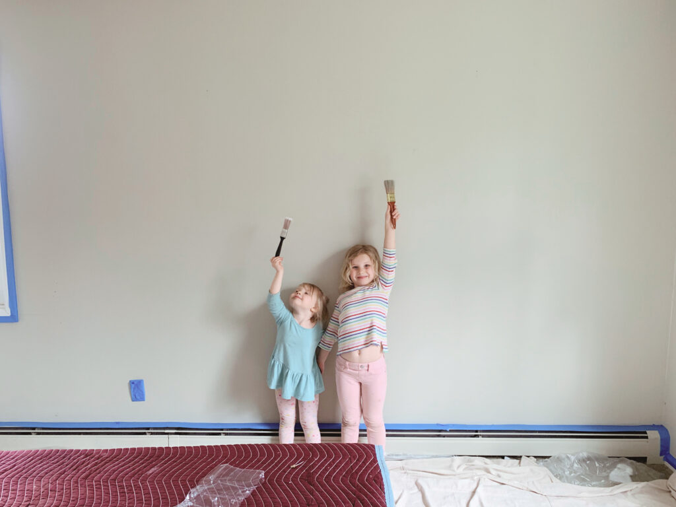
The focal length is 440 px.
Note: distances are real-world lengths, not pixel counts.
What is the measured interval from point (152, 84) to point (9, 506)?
1.59 m

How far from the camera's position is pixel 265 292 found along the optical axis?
78.4 inches

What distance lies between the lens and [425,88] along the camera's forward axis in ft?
6.08

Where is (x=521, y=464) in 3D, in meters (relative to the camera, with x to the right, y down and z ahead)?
(0.80, 0.92, 1.93)

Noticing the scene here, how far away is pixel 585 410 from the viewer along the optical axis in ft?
6.59

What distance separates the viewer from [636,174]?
188 centimetres

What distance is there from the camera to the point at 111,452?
1.48 meters

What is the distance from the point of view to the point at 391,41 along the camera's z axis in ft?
6.03

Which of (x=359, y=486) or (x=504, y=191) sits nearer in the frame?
(x=359, y=486)

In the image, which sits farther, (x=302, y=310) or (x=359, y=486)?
(x=302, y=310)

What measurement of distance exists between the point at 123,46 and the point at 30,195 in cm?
79

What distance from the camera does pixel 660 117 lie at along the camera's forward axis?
1842 mm

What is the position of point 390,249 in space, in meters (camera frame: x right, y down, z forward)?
(0.21, -0.02, 1.80)

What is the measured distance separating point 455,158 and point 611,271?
0.85 m

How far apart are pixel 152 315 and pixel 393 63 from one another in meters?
1.55

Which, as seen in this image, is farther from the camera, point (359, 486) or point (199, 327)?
point (199, 327)

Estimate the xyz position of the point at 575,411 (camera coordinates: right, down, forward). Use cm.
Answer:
(109, 72, 201)

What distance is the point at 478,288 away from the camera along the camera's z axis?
1.95 m

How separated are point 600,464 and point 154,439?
2.02 m

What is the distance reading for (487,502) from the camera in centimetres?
170

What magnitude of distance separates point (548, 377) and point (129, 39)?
2.37 m
